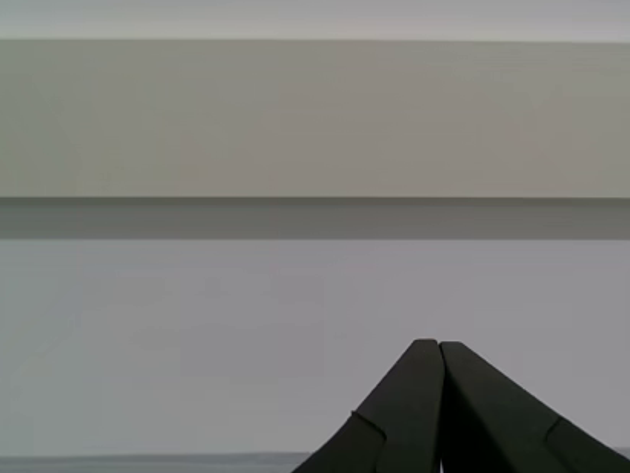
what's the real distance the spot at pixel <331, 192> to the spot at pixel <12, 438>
41.4 centimetres
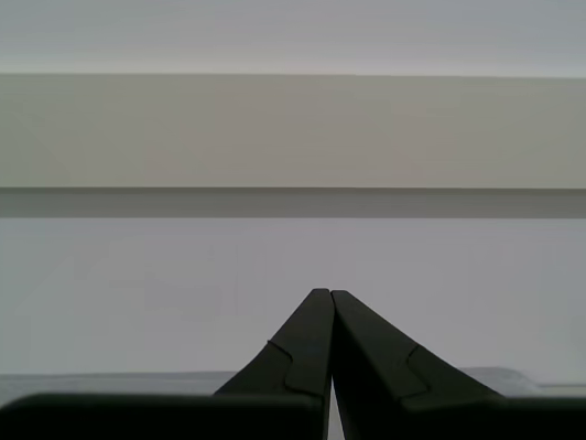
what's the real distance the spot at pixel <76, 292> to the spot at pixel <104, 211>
12.2 centimetres
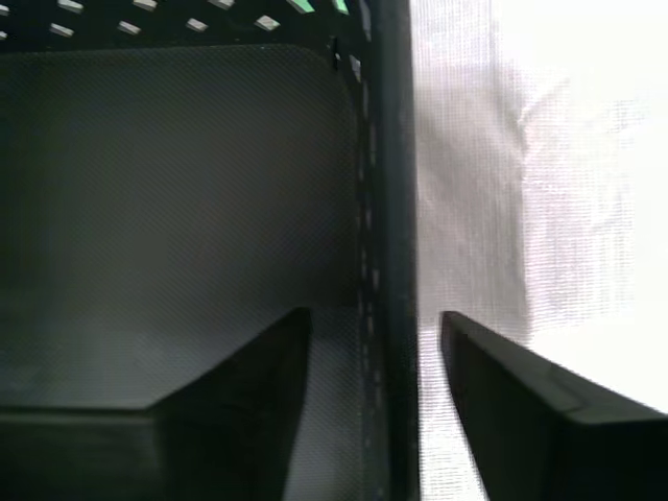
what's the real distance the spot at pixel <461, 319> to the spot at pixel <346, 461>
5.9 centimetres
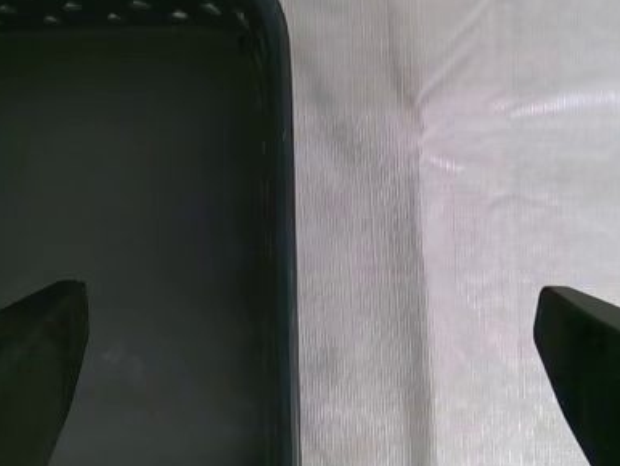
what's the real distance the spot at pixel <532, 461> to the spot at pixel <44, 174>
17.5 centimetres
